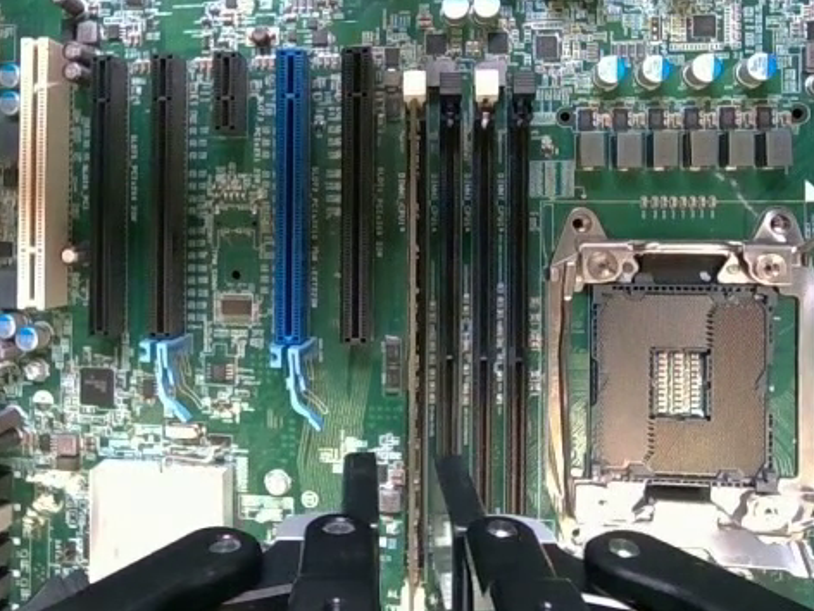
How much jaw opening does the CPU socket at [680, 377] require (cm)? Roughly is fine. 5 centimetres
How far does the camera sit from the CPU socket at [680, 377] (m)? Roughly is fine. 0.20 metres
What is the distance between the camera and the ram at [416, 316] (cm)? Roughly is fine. 21 centimetres
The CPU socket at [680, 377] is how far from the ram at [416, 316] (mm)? 80 millimetres
